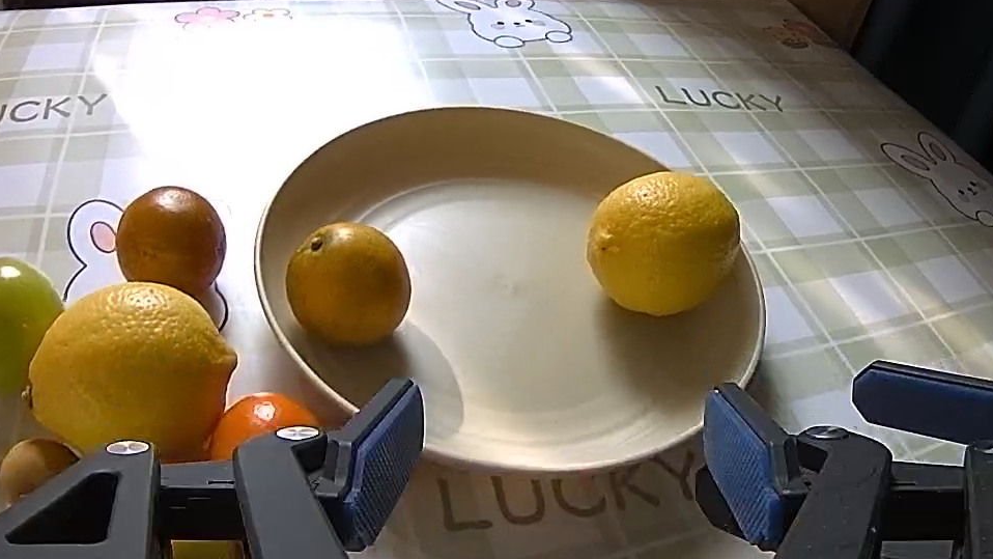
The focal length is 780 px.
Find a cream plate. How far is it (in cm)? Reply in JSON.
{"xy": [575, 427], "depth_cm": 25.9}
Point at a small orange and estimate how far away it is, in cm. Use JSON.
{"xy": [347, 284], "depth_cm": 24.5}
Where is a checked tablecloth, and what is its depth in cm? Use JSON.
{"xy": [835, 240], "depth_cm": 38.4}
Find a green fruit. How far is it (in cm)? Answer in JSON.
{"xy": [2, 309], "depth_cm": 19.7}
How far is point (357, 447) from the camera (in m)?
0.112
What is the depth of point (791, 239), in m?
0.378
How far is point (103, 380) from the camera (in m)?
0.183
